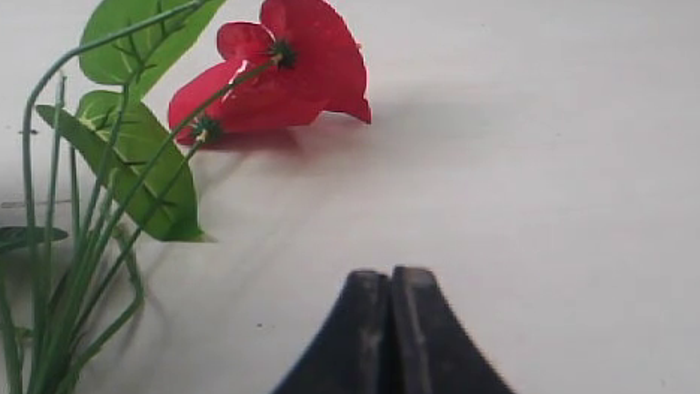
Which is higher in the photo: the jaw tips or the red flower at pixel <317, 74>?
the red flower at pixel <317, 74>
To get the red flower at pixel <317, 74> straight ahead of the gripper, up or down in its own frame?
down
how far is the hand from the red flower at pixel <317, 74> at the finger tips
12.0 in
